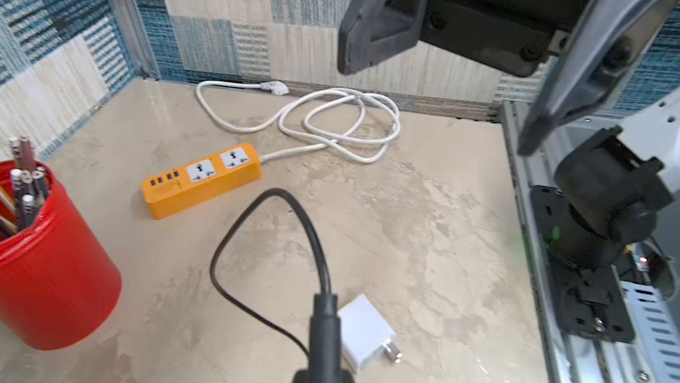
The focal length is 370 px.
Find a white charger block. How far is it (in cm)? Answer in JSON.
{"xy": [368, 334], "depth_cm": 36.1}
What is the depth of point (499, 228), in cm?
47.9
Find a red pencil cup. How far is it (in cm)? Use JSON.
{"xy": [46, 281], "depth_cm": 33.3}
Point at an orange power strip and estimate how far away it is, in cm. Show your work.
Position in the image: (191, 184)
Endpoints: (146, 201), (258, 160)
Apparent size = √((258 - 146)² + (201 - 160)²) = 119 px
Real size ≈ 15.3 cm
Distance from the camera = focal length × real size / apparent size = 370 × 15.3 / 119 = 47.6 cm
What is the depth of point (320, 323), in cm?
9.0
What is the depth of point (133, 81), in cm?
74.7
